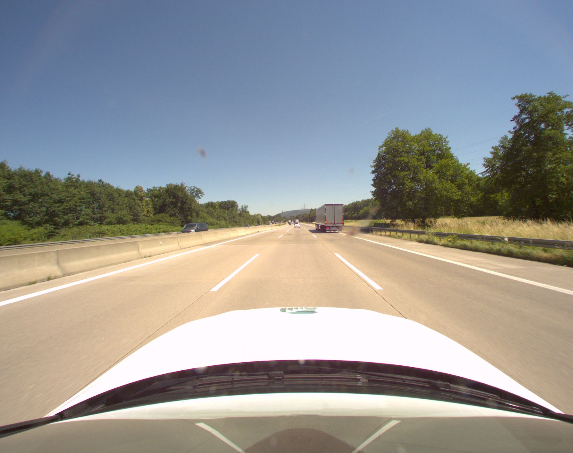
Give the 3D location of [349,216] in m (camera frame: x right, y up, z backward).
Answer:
(8.37, 1.28, -30.02)

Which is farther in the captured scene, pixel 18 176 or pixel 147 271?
pixel 18 176

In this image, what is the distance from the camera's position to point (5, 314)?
4342 mm

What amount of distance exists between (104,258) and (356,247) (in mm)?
11868

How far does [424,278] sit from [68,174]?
3036 inches

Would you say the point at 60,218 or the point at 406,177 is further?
the point at 60,218

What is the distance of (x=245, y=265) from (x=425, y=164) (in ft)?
102

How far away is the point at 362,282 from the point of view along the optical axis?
5.74m

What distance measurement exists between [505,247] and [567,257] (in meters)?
2.29

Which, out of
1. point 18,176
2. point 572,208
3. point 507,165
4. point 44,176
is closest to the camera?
point 572,208

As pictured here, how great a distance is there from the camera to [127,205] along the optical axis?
240 ft

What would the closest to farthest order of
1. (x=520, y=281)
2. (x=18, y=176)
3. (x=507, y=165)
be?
1. (x=520, y=281)
2. (x=507, y=165)
3. (x=18, y=176)

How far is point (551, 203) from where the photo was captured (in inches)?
842

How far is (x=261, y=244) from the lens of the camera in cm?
1678

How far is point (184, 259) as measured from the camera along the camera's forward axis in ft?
33.7

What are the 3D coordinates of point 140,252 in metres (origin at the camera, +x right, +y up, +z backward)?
(-6.68, -1.19, -10.94)

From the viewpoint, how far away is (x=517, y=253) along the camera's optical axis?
8760mm

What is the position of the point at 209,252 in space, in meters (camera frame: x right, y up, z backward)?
(-4.09, -1.35, -12.55)

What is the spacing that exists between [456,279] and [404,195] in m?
25.5

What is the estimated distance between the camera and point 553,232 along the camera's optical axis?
358 inches

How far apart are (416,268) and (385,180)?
78.4 ft

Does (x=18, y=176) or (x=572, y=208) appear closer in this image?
(x=572, y=208)

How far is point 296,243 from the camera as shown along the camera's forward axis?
1685 centimetres
